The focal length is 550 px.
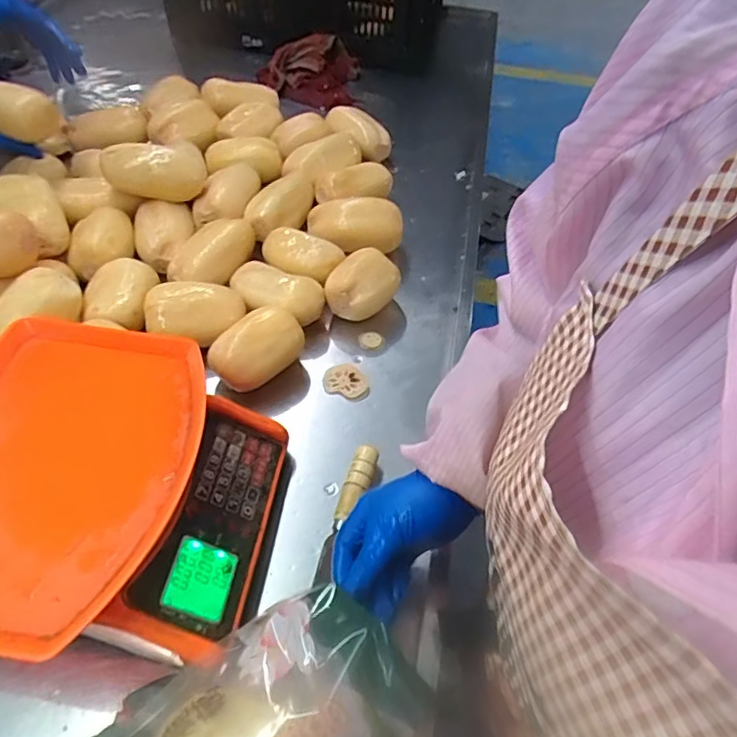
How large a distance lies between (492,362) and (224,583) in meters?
0.301

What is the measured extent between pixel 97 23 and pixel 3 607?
1.322 metres

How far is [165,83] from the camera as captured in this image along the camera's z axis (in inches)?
37.40

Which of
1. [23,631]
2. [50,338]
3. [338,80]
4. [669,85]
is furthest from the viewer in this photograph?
[338,80]

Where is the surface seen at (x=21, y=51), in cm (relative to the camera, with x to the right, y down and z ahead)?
(-67.1, -61.3, 106.2)

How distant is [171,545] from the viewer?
0.467m

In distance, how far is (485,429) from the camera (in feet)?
1.338

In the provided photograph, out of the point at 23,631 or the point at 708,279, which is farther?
the point at 23,631

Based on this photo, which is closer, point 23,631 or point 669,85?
point 669,85

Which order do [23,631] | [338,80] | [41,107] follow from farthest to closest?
[338,80] → [41,107] → [23,631]

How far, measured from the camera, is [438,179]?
957 millimetres

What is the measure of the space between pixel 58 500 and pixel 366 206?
1.823 feet

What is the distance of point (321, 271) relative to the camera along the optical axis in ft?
2.416

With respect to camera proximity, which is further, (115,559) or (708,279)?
(115,559)

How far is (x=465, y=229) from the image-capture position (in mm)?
851

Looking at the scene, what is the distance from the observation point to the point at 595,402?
0.730 feet

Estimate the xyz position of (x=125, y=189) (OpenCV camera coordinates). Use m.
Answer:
(-0.337, -0.248, 0.762)

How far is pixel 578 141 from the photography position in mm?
242

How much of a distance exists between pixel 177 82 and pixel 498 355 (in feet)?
2.701

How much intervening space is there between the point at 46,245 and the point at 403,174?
22.20 inches

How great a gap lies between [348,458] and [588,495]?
408mm

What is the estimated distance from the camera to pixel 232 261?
2.395 ft

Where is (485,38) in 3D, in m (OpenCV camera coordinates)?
(0.279, -0.783, 1.307)
